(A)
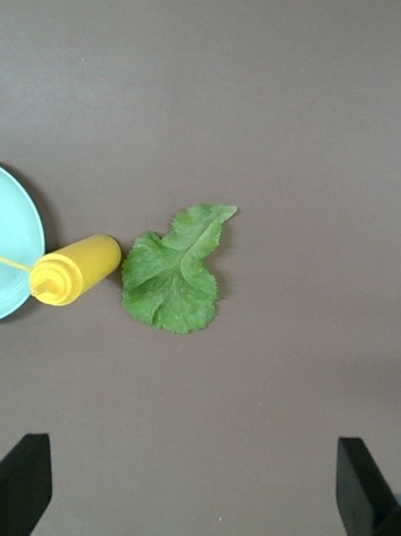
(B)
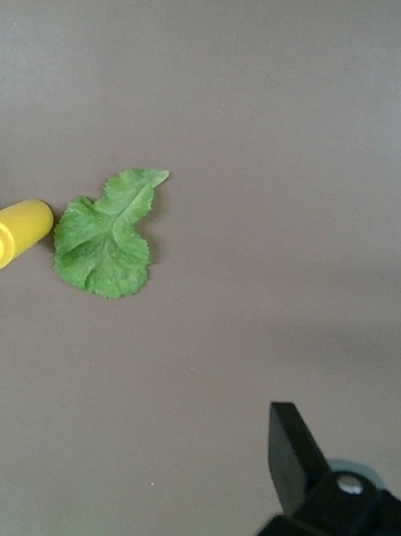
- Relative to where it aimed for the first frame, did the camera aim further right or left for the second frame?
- Right
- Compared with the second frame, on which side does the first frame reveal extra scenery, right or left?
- Left
